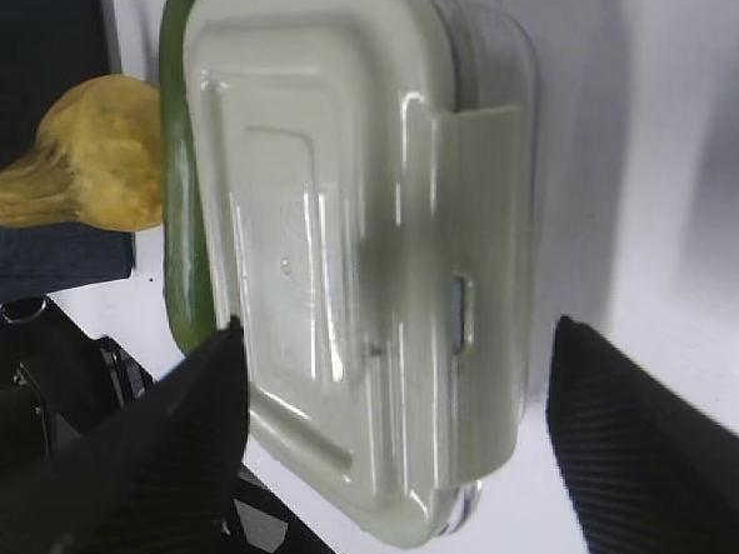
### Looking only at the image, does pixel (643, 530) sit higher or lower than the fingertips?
Lower

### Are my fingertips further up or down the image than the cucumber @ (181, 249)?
Down

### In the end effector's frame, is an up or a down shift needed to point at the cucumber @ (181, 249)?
Down

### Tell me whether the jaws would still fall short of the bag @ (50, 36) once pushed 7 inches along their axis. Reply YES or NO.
YES

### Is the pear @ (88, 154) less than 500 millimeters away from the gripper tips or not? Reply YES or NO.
YES

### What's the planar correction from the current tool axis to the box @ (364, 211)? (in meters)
Left 0.006 meters, then up 0.026 meters

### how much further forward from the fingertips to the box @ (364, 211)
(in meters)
0.018 meters

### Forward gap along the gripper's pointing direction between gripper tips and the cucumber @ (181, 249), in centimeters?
12.6 centimeters

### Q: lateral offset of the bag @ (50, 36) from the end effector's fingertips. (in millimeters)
Left 181 millimeters

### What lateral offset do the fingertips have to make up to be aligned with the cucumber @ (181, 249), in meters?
Left 0.084 meters

